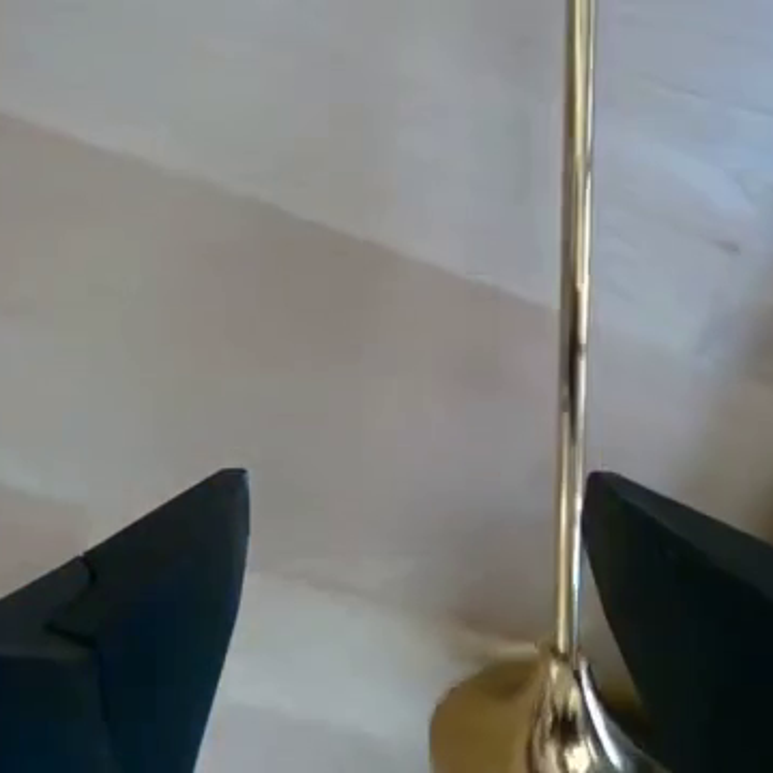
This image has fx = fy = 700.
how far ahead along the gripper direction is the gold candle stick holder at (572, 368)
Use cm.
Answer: Close to 7.4 cm.
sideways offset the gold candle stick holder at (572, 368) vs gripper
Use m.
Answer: Close to 0.044 m right.
